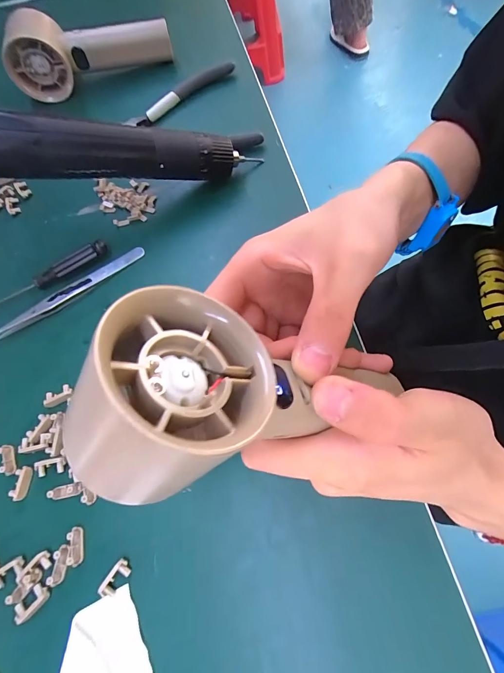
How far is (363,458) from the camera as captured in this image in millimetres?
131

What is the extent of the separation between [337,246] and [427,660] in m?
0.235

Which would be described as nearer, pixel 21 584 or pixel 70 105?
pixel 21 584

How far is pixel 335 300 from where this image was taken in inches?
5.48

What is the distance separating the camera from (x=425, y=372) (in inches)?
11.80

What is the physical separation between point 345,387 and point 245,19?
2.163 meters

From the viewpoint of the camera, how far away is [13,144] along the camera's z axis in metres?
0.198

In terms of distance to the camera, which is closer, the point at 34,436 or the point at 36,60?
the point at 34,436

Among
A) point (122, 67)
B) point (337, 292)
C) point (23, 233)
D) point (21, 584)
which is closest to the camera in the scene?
point (337, 292)

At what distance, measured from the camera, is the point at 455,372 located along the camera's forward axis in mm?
291

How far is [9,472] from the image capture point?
8.40 inches

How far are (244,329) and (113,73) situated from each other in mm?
382

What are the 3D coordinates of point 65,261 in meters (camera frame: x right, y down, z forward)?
(-0.145, -0.059, 0.254)

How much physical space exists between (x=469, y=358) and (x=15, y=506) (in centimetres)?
36.0

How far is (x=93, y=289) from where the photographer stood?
25.6cm

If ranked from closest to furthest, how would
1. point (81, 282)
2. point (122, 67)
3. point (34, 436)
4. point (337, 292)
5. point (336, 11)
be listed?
1. point (337, 292)
2. point (34, 436)
3. point (81, 282)
4. point (122, 67)
5. point (336, 11)

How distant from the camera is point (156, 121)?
0.316 m

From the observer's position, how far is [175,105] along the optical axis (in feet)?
1.043

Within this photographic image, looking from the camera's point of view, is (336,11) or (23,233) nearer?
(23,233)

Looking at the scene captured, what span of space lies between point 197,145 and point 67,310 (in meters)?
0.162

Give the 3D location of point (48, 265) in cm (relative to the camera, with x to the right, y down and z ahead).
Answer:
(-16.5, -5.8, 26.5)

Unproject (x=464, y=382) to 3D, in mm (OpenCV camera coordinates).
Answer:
(190, 40, 288)

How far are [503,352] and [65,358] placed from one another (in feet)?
1.165
